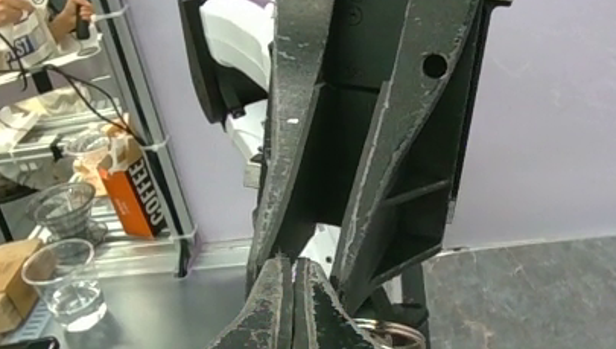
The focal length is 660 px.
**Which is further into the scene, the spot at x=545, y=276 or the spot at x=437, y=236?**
spot at x=545, y=276

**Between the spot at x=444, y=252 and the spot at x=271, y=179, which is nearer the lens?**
spot at x=271, y=179

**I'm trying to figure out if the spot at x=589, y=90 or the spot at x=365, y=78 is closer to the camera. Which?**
spot at x=365, y=78

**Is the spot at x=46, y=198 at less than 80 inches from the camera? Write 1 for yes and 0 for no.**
1

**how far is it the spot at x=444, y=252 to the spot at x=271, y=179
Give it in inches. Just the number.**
27.5

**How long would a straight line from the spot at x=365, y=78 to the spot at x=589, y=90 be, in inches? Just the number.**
25.7

